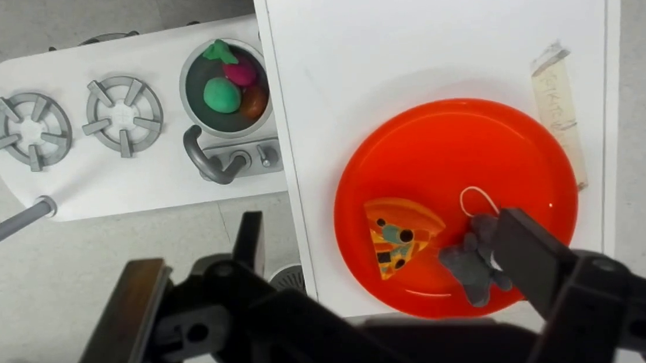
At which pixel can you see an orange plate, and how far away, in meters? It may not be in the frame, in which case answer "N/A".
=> <445, 145>, 0.342 m
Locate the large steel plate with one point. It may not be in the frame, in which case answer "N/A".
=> N/A
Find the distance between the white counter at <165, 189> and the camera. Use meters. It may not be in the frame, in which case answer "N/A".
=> 0.778 m.
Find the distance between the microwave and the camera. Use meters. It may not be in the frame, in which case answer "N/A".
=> N/A
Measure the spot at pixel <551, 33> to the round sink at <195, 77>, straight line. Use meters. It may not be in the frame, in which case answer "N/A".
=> 0.569 m.
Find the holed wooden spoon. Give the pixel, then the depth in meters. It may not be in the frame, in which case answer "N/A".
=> N/A
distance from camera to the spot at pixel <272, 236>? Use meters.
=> 1.309 m.
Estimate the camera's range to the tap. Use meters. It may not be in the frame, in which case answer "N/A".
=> 0.581 m.
